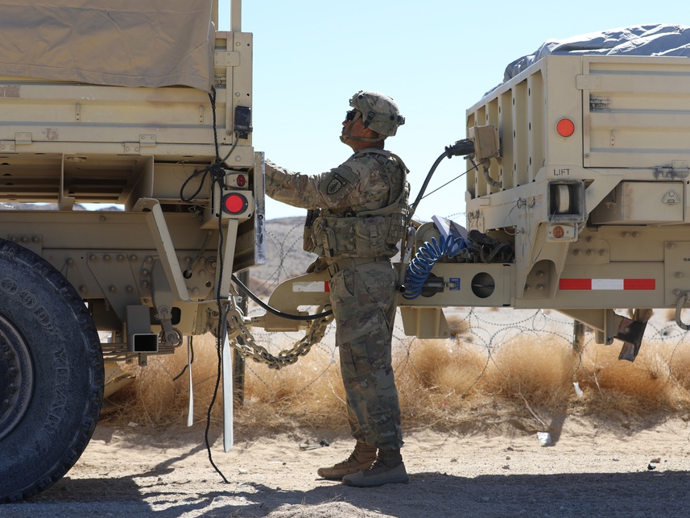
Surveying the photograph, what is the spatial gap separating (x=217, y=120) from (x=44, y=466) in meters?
2.02

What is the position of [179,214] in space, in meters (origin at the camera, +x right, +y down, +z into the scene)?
(-1.02, -0.27, 5.17)

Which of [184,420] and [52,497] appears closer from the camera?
[52,497]

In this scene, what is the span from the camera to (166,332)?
5.01m

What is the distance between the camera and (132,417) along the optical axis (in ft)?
24.6

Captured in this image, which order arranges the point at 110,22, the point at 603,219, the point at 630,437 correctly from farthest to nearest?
the point at 630,437 → the point at 603,219 → the point at 110,22

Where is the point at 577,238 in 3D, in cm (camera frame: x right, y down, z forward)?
(142, -12, 507)

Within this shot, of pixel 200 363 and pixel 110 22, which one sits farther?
pixel 200 363

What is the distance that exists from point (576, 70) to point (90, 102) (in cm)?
280

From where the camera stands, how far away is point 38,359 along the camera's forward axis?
4.39 meters

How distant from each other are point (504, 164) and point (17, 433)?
3.59 metres

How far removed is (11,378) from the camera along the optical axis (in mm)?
4424

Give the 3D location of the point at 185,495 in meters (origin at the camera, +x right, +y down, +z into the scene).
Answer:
(-0.92, 1.37, 4.84)

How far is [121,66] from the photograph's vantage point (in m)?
4.35

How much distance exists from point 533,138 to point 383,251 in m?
1.17

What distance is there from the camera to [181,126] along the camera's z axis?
441 cm

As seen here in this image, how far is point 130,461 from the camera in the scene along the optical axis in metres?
6.54

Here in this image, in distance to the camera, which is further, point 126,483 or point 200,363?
point 200,363

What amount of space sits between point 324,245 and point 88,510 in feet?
6.70

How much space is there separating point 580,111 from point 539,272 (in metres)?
1.09

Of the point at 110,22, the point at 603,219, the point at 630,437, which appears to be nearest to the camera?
the point at 110,22

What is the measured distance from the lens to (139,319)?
198 inches

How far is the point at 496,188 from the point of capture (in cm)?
603
